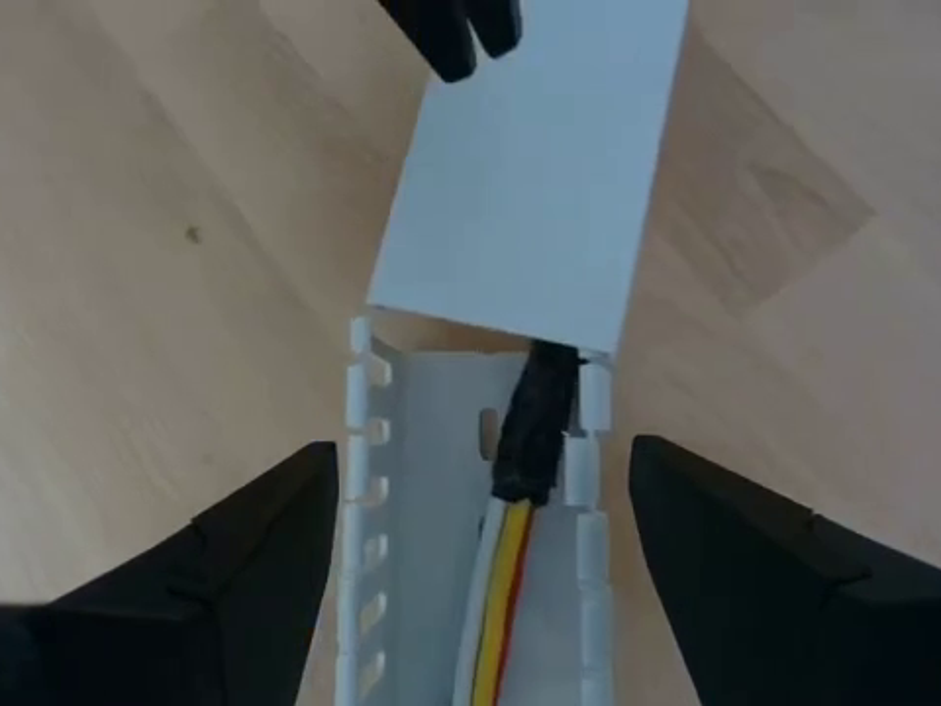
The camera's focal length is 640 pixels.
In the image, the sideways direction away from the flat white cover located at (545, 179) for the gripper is left.
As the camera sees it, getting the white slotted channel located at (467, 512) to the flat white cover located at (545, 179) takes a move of 0.5 inches to the right, 3.0 inches up and 1.4 inches back.
